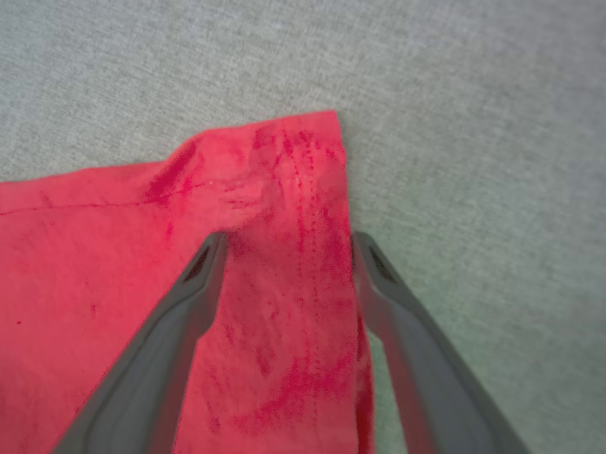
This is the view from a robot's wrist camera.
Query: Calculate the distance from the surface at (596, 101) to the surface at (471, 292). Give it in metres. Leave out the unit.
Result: 0.075
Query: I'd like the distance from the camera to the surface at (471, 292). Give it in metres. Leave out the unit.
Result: 0.107
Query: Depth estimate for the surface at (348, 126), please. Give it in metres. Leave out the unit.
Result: 0.104
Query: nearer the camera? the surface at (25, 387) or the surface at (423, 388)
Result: surface at (423, 388)
